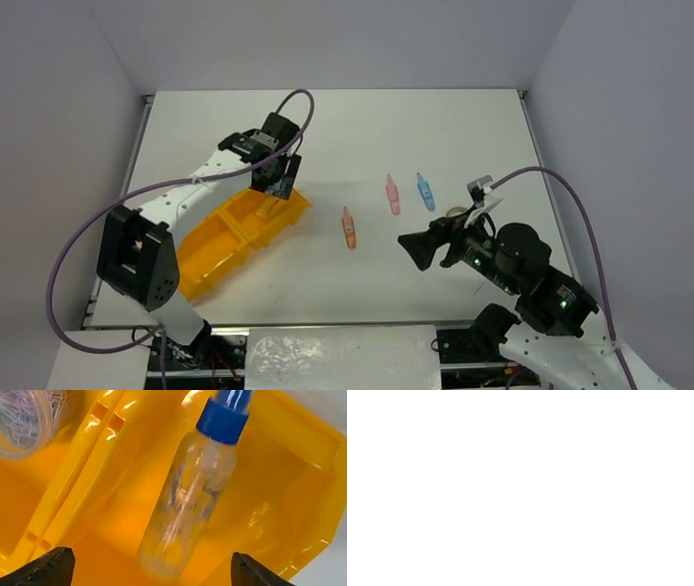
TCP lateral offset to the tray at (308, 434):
Right 8.2 centimetres
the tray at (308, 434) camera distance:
18.6 centimetres
